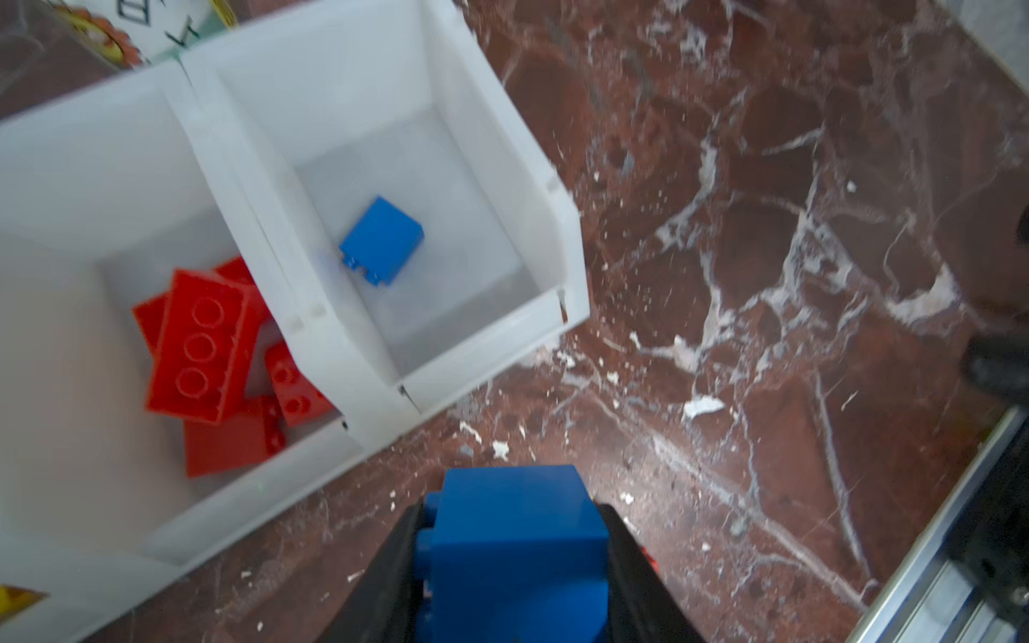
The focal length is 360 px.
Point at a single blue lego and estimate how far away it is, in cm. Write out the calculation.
Location: (382, 239)
Edge pixels: (360, 271), (404, 212)
Span in pixels = √((404 − 360)² + (271 − 212)²) = 74 px
True span ≈ 4.1 cm
Depth = focal length × true span / span in pixels = 360 × 4.1 / 74 = 19.9 cm
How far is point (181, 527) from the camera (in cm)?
15.5
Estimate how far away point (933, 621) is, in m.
0.224
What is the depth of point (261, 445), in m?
0.187
